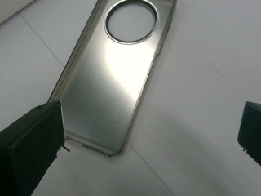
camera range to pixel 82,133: 15 centimetres.
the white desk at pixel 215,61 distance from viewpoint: 16 centimetres.
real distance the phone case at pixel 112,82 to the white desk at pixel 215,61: 10 centimetres.
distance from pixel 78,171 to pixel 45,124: 9 centimetres.
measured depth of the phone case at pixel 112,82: 17 centimetres.
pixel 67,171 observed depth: 15 centimetres.
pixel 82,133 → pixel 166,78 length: 9 centimetres.
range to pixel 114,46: 18 centimetres.
